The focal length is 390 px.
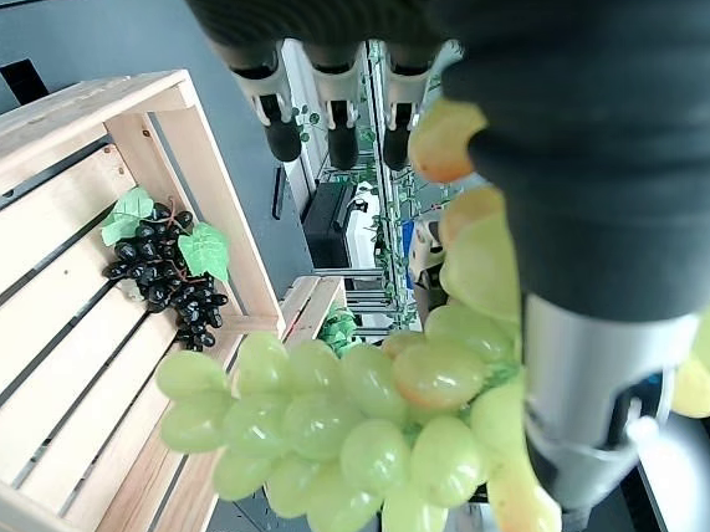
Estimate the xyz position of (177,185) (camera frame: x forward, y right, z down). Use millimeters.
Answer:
(384, -168, -76)

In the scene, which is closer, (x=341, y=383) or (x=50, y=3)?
(x=341, y=383)

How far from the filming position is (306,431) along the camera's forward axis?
0.391 feet

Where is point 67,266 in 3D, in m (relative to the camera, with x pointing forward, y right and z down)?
(0.316, -0.222, 0.001)

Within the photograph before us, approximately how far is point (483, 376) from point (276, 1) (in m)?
0.10

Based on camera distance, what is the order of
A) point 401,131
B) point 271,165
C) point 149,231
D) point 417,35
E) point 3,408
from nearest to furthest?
point 417,35 → point 401,131 → point 3,408 → point 149,231 → point 271,165

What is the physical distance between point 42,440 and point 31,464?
0.02 meters

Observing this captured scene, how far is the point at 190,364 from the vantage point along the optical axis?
0.16 m

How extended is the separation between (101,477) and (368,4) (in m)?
0.40

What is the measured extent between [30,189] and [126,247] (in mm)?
77

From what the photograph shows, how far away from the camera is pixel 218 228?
1.369 ft

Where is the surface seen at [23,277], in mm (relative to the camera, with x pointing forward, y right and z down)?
(296, -240, 9)

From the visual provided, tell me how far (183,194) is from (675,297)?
40.8cm

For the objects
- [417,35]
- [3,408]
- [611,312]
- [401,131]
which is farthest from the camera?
[3,408]

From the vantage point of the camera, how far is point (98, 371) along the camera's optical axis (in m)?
0.34

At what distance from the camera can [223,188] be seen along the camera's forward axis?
15.15 inches

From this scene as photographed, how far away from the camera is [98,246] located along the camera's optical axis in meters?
0.34

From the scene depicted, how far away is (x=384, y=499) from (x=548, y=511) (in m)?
0.04

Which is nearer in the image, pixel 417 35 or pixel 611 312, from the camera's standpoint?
pixel 611 312

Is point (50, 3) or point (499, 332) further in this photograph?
point (50, 3)

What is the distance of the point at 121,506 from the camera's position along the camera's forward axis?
1.072 feet

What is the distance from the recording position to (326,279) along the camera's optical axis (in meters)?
0.81

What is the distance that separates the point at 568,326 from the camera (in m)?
0.06
